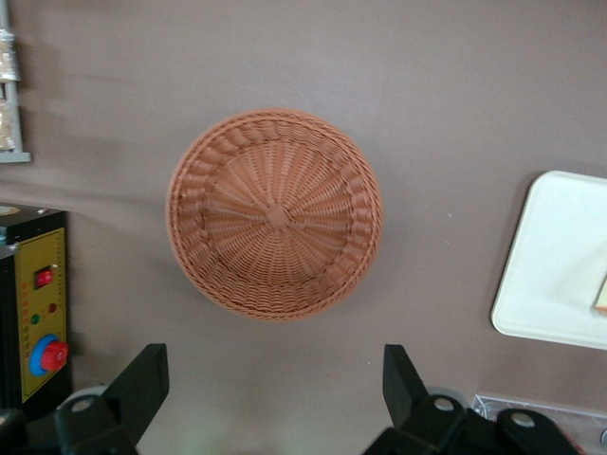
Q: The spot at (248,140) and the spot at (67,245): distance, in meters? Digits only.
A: 0.326
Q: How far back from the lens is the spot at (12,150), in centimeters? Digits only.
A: 51.0
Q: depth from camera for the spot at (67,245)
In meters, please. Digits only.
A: 0.561
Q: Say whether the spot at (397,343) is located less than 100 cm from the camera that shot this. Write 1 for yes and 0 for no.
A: 1
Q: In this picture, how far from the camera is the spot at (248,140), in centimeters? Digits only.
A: 50.9
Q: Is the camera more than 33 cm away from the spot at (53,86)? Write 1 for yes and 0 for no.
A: 1
